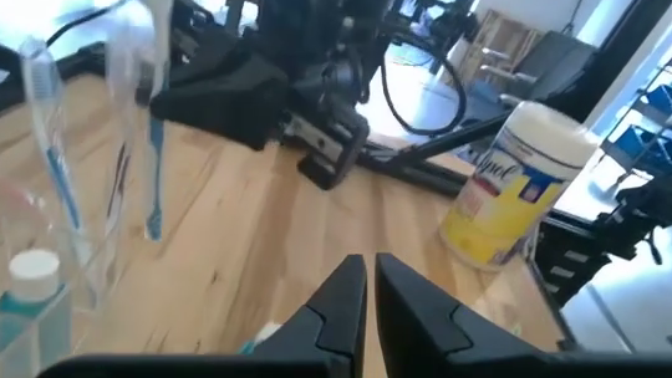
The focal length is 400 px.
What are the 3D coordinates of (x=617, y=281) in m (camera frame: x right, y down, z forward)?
(1.777, 0.586, 2.508)

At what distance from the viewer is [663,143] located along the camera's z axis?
377.8 cm

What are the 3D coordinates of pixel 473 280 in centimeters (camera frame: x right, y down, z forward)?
(18.2, 12.1, 53.0)

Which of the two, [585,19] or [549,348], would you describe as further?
[585,19]

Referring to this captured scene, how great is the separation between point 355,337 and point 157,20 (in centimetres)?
19.5

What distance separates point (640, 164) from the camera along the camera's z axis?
12.705ft

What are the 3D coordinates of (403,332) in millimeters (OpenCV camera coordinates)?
(13, 28, 77)

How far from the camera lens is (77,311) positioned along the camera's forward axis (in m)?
0.307

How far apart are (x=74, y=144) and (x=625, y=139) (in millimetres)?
4817

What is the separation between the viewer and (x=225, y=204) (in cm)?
47.5

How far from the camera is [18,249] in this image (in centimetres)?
33.3

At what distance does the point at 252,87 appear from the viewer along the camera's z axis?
0.249m

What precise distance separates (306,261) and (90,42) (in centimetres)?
52.2

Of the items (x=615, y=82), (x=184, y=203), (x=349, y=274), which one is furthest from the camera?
(x=615, y=82)

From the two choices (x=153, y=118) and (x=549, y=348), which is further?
(x=549, y=348)

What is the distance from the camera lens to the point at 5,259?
321mm

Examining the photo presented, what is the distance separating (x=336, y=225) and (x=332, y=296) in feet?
1.456

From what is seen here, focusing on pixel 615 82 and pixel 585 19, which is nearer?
pixel 615 82

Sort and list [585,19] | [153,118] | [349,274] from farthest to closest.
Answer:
[585,19]
[153,118]
[349,274]

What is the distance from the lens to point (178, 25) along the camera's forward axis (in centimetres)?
30.3

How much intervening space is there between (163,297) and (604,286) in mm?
2764

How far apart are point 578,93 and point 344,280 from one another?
64.7 centimetres

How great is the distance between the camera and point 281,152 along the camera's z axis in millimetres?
625
